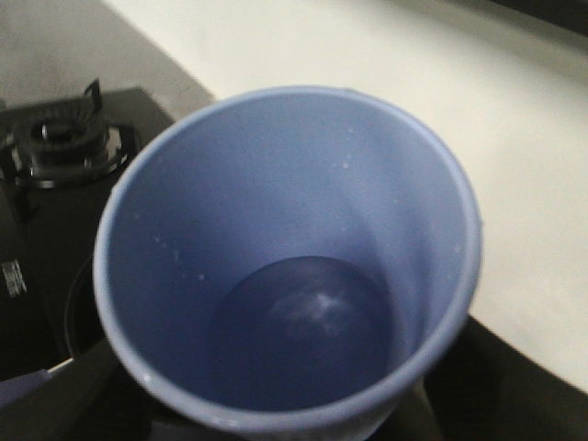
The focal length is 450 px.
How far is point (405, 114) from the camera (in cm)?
11.0
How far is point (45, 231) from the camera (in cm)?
50.3
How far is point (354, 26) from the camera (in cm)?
46.9
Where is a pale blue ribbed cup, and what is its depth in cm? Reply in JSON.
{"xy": [270, 176], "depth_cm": 13.6}
